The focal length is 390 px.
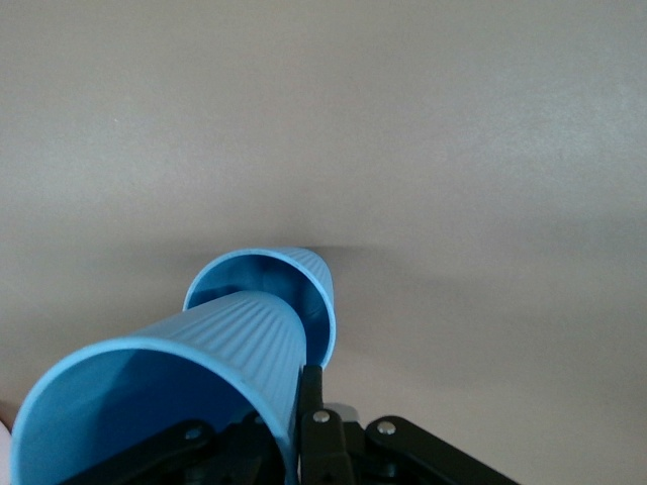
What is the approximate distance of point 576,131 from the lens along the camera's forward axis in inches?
10.48

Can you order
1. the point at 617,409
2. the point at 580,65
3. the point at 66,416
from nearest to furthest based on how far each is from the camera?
the point at 66,416
the point at 580,65
the point at 617,409

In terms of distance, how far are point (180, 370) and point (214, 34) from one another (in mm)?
239

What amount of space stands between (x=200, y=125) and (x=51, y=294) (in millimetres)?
203

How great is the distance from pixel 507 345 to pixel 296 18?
287 millimetres

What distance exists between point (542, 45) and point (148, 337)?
0.970 ft

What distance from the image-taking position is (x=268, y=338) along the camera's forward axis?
14.6 cm

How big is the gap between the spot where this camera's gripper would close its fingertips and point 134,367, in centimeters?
7.0

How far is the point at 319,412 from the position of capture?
11.8 cm

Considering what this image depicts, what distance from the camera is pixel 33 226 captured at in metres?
0.332

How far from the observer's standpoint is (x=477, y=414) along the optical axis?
0.304 m

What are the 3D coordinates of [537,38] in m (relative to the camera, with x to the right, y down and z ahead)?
(0.143, -0.139, 0.262)

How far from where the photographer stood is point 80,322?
0.341 m

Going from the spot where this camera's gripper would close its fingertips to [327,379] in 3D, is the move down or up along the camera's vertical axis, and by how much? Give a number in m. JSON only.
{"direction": "down", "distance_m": 0.050}

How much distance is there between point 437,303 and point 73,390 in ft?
0.775

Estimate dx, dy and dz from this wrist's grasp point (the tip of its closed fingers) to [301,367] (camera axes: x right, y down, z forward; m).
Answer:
(0.000, -0.007, 0.004)

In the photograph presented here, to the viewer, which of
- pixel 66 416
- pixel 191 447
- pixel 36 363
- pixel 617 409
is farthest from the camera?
pixel 36 363

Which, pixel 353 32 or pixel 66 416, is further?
pixel 353 32

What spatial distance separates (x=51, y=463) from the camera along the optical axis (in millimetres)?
125

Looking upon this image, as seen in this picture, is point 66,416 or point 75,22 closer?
point 66,416

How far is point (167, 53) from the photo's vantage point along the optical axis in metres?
0.295

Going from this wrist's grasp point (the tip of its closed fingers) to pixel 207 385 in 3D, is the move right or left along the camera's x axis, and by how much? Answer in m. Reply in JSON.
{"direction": "left", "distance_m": 0.048}

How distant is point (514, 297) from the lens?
0.288m

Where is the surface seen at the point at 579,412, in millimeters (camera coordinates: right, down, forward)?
(192, 128, 293)

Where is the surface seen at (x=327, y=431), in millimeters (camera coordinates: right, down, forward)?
(0, 53, 109)

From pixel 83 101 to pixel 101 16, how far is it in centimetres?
6.5

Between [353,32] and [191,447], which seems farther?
[353,32]
